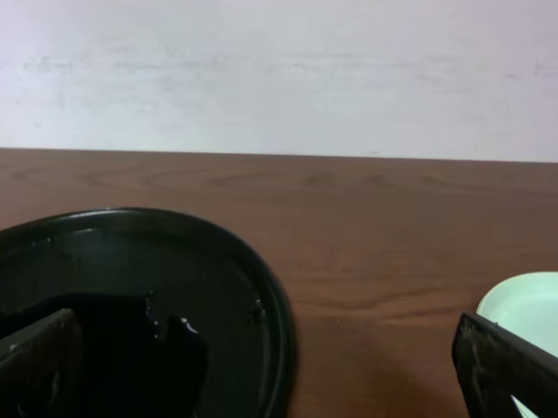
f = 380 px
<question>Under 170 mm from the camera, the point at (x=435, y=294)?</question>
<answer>No.</answer>
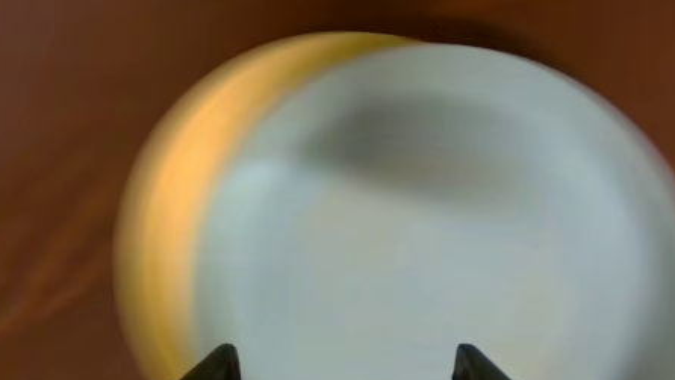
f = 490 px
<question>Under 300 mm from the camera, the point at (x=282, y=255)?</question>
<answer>Yes.</answer>
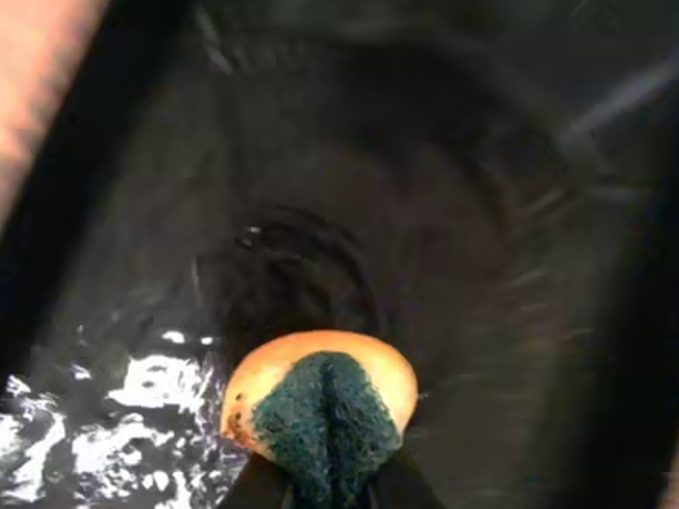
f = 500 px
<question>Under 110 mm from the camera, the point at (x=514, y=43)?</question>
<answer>No.</answer>
